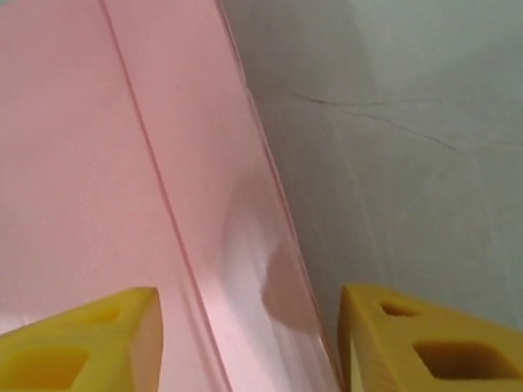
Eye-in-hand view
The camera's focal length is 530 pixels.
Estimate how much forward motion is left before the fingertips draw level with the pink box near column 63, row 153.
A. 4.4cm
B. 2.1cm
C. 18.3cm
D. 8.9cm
A.
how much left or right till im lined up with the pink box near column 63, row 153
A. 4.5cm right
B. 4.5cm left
B.
